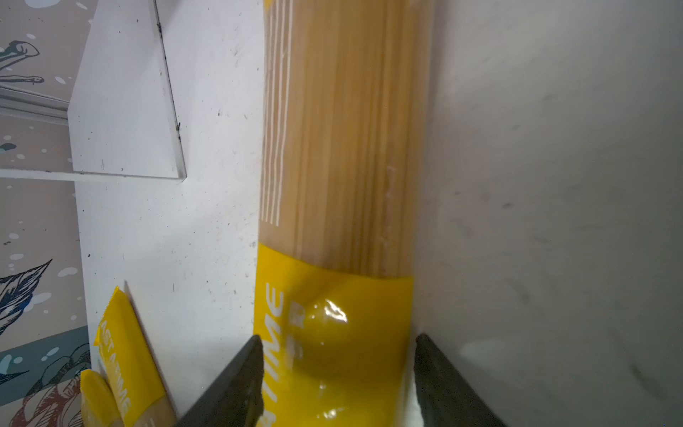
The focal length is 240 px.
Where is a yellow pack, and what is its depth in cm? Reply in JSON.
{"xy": [331, 319], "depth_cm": 9.2}
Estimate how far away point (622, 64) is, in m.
0.064
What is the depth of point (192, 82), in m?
0.199
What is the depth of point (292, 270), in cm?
9.9
